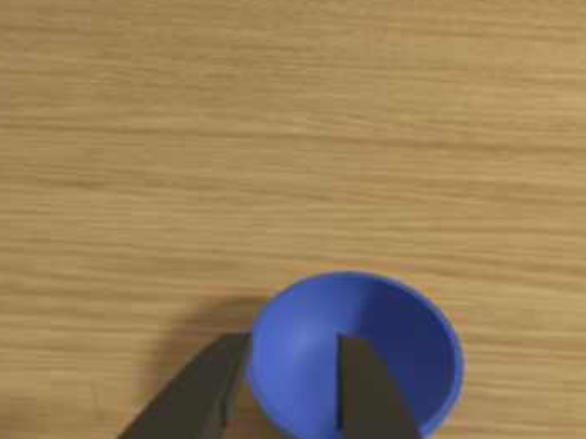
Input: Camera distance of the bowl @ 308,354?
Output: 235 millimeters.
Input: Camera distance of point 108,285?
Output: 273 millimeters.
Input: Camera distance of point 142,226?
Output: 306 millimeters.
